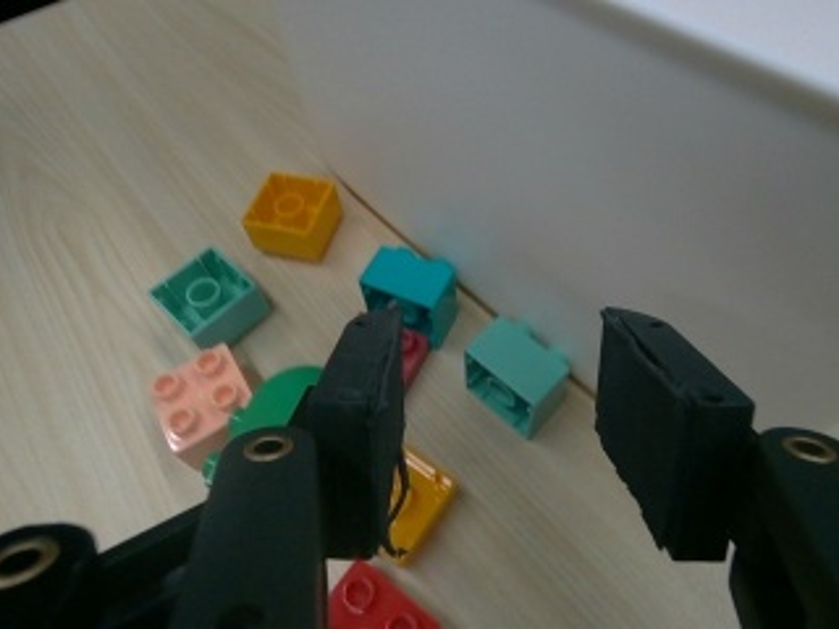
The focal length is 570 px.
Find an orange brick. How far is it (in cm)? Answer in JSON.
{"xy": [294, 216], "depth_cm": 24.6}
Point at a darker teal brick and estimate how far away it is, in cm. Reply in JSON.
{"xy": [407, 292], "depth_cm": 20.8}
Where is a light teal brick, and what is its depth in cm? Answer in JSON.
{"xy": [520, 376], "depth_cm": 18.7}
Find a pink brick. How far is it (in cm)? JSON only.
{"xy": [197, 394], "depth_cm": 20.2}
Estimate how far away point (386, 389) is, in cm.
7.7
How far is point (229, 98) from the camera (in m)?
0.324
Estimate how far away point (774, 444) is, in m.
0.065
